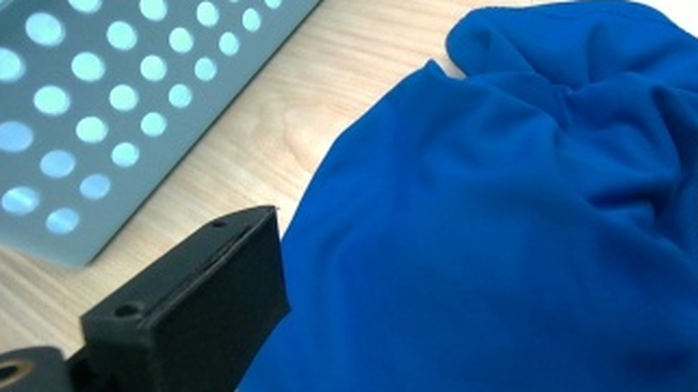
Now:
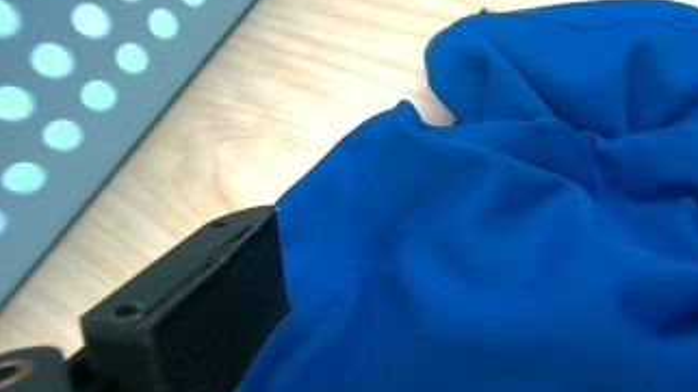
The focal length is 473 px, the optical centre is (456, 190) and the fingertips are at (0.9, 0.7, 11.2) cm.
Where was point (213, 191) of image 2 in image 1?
[283, 143]
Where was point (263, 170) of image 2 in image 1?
[320, 127]
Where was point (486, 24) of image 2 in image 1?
[491, 15]
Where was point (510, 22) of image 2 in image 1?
[509, 14]
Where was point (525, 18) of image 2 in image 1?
[520, 11]
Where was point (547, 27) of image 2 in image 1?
[535, 16]
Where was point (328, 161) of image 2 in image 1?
[374, 108]
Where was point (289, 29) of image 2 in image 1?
[340, 28]
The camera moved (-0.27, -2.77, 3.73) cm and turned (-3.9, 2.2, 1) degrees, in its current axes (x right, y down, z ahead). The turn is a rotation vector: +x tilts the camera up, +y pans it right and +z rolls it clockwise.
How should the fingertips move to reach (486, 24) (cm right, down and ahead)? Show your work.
Match in image 1: (491, 15)
Lens distortion: small
Without the rotation = (491, 15) rotated by (3.9, -2.2, -1) degrees = (470, -23)
Shift in y = -23 − 24 = -47 px
Pixels from centre = -23 − 190 = -213 px
Depth = (focal length × move down − pixels from centre × move ahead) ÷ shift = (473 × (-2.77) − (-213) × 3.73) ÷ (-47) = (-1310.21 − (-794.49)) ÷ (-47) = -515.72 ÷ (-47) = 11.0 cm
Right of the camera = (x − centre x) × depth ÷ focal length = (486 − 456) × 11.0 ÷ 473 = 0.7 cm
Down from the camera = (y − centre y) × depth ÷ focal length = (24 − 190) × 11.0 ÷ 473 = -3.9 cm
Offset = (right, down, depth) − fingertips = (0.7, -3.9, 11.0) − (0.9, 0.7, 11.2) = (-0.2, -4.6, -0.2) cm
Is that point where the fingertips would close? no
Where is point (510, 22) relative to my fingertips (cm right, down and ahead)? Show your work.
Match in image 1: (509, 14)
Lens distortion: small
Without the rotation = (509, 14) rotated by (3.9, -2.2, -1) degrees = (488, -24)
Shift in y = -24 − 22 = -46 px
Pixels from centre = -24 − 190 = -214 px
Depth = (focal length × move down − pixels from centre × move ahead) ÷ shift = (473 × (-2.77) − (-214) × 3.73) ÷ (-46) = (-1310.21 − (-798.22)) ÷ (-46) = -511.99 ÷ (-46) = 11.1 cm
Right of the camera = (x − centre x) × depth ÷ focal length = (510 − 456) × 11.1 ÷ 473 = 1.3 cm
Down from the camera = (y − centre y) × depth ÷ focal length = (22 − 190) × 11.1 ÷ 473 = -3.9 cm
Offset = (right, down, depth) − fingertips = (1.3, -3.9, 11.1) − (0.9, 0.7, 11.2) = (0.4, -4.6, -0.1) cm
Is that point where the fingertips would close? no
